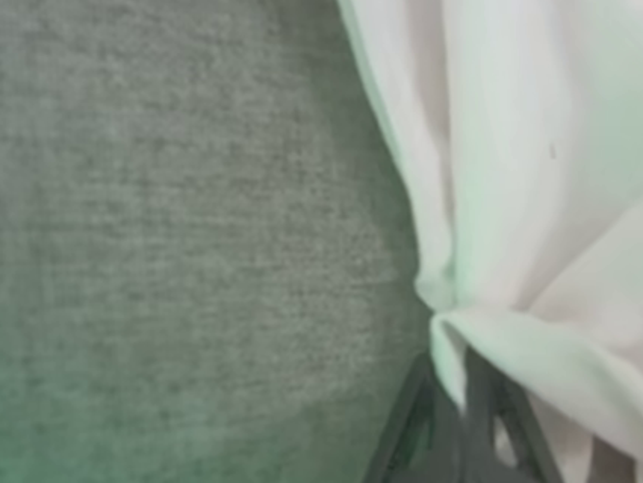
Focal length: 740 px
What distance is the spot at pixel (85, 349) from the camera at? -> Roughly 94 millimeters
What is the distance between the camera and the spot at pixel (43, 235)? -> Roughly 93 millimeters
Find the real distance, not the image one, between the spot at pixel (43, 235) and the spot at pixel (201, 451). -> Roughly 33 millimeters
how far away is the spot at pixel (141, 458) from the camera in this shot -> Roughly 95 millimeters
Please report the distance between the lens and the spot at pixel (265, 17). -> Roughly 108 millimeters
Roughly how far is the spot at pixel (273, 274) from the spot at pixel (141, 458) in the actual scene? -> Roughly 29 millimeters
